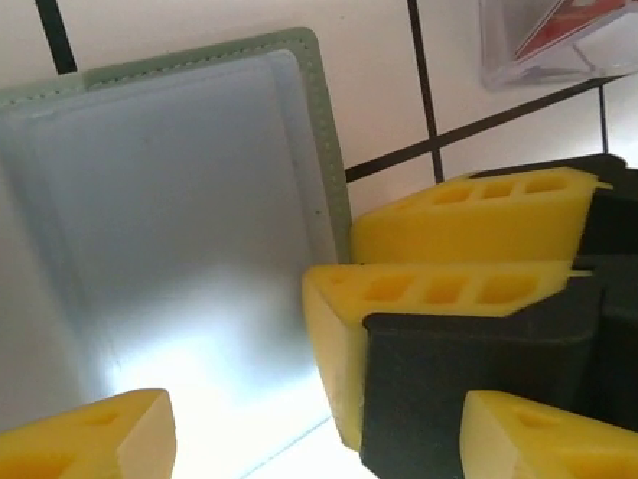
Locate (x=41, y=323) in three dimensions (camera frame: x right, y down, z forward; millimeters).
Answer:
(-55, 17, 113)

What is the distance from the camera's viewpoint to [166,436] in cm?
9.3

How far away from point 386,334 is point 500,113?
0.395 ft

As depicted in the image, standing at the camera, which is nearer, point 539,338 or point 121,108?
point 539,338

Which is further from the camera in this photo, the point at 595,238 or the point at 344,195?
the point at 344,195

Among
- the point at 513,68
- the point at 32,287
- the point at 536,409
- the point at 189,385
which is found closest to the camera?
the point at 536,409

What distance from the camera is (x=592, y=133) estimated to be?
22.9cm

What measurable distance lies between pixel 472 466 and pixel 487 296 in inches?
1.16

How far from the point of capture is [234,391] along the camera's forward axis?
0.465 ft

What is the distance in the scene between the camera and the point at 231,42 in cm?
13.1

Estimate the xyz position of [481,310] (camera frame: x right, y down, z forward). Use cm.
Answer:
(2.8, 1.2, 9.9)

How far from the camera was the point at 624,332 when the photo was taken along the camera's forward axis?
8.6cm

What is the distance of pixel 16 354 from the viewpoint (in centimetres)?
11.1

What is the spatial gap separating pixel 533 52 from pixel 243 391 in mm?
137

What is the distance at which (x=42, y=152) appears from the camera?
0.358ft

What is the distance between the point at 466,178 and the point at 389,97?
0.105ft

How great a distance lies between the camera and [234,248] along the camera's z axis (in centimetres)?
13.6

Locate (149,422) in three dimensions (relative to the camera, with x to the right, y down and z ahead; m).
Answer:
(-0.025, 0.026, 0.084)

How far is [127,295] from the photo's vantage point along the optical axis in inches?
4.81

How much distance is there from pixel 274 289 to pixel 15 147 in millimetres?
67

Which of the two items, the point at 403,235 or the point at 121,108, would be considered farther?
the point at 403,235

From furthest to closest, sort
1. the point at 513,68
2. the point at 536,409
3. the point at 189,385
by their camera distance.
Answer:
the point at 513,68, the point at 189,385, the point at 536,409

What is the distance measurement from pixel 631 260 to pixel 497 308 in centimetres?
2.5
